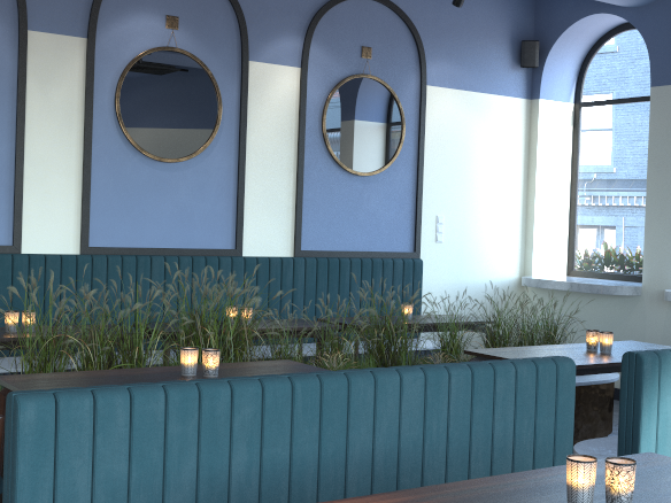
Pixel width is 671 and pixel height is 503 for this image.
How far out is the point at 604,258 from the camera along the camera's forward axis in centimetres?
954

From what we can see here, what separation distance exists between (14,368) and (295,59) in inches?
131

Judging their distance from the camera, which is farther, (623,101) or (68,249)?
(623,101)

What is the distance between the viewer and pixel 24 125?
275 inches

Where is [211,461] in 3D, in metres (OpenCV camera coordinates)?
(-0.38, 0.64, 3.12)

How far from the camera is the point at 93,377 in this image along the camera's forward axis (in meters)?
4.36

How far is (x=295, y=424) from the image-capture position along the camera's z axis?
10.8 feet

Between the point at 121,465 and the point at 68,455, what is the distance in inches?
6.5

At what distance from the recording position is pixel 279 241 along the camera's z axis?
322 inches

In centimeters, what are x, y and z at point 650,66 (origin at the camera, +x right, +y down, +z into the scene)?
(265, -156, 852)

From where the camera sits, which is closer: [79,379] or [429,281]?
[79,379]

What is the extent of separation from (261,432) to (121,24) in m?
4.86

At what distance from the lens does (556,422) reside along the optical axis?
397 cm

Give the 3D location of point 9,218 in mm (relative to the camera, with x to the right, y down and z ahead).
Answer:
(-2219, -224, 6985)

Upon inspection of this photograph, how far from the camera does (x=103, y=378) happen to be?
14.2 ft

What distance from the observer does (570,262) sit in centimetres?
987

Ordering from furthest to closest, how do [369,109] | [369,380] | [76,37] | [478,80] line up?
[478,80] → [369,109] → [76,37] → [369,380]

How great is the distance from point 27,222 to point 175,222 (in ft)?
3.64

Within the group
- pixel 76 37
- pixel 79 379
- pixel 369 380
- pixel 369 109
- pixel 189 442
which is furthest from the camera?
pixel 369 109

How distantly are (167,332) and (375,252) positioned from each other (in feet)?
10.4

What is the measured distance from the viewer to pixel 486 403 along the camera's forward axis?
148 inches

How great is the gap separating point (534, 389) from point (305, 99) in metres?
4.79

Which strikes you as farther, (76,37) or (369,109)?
(369,109)
